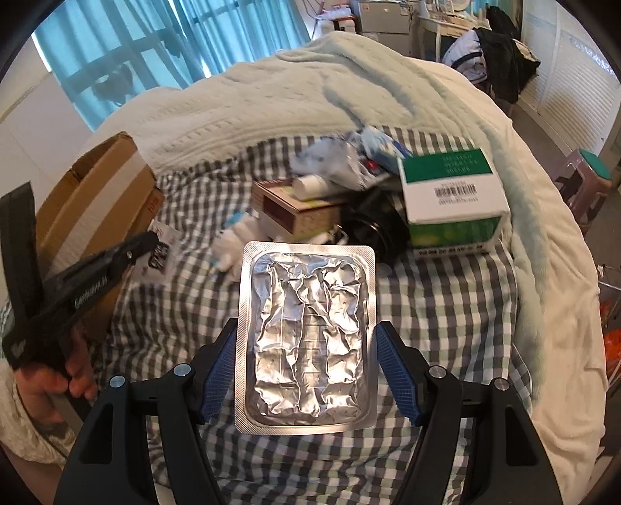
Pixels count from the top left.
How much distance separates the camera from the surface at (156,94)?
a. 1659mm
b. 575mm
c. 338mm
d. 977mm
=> b
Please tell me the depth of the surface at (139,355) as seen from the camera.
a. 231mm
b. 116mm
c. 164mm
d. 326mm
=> a
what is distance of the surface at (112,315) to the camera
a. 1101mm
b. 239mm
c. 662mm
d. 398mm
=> b
